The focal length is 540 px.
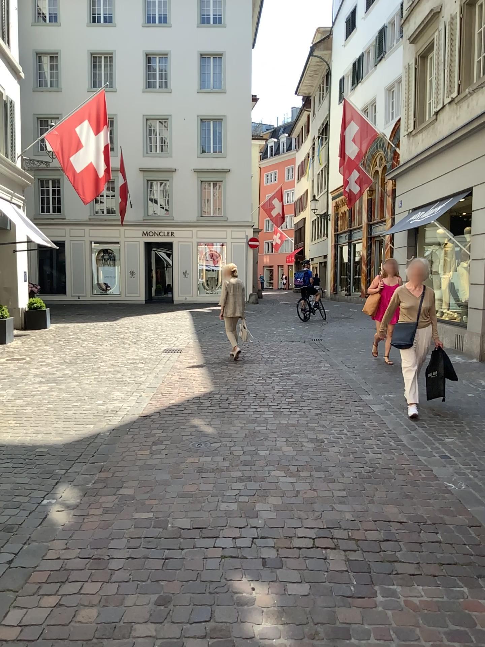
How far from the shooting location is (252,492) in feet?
11.9

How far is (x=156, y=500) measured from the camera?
3.54 m

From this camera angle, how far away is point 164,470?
13.3 ft

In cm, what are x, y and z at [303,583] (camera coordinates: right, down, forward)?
(29, 127, 261)

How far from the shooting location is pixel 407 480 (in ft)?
12.9

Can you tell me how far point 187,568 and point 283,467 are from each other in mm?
1474

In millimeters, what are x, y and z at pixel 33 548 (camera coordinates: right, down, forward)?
(-1167, 1256, 2982)

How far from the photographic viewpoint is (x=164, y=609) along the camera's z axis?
7.97 ft

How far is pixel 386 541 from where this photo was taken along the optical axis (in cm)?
305

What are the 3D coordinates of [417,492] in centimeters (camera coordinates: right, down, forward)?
(120, 119, 373)

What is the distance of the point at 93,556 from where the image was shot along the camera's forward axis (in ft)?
9.46

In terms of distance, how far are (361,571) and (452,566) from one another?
19.7 inches

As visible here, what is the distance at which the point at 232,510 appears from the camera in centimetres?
338

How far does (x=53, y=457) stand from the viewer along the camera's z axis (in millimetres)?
4367
